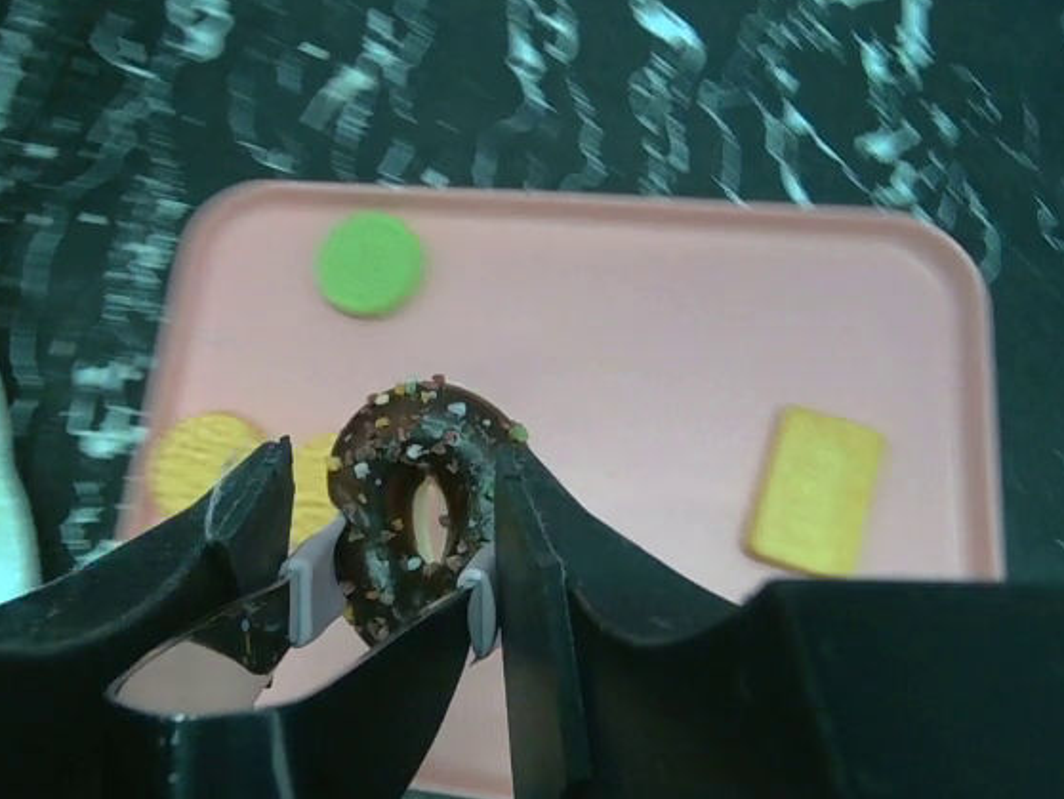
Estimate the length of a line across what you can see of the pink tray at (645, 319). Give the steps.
Real size: about 31.1 cm
Edges: (158, 372), (994, 413)
Size in pixels = sqrt((994 - 158)^2 + (413 - 372)^2) = 837 px
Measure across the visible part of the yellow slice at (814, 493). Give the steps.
Real size: about 3.6 cm
Edges: (763, 479), (869, 508)
Size in pixels = sqrt((869 - 763)^2 + (508 - 479)^2) = 110 px
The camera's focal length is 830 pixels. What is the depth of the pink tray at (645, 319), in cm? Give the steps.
Depth = focal length * real size / size in pixels = 830 * 31.1 / 837 = 30.8 cm
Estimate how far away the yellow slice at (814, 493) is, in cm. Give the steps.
Depth = focal length * real size / size in pixels = 830 * 3.6 / 110 = 27.2 cm
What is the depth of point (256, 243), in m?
0.351
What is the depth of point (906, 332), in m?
0.303
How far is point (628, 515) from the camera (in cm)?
29.9
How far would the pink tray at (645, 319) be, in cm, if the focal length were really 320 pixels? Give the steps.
Depth = focal length * real size / size in pixels = 320 * 31.1 / 837 = 11.9 cm
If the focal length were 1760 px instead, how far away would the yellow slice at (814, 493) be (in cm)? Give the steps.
Depth = focal length * real size / size in pixels = 1760 * 3.6 / 110 = 57.6 cm
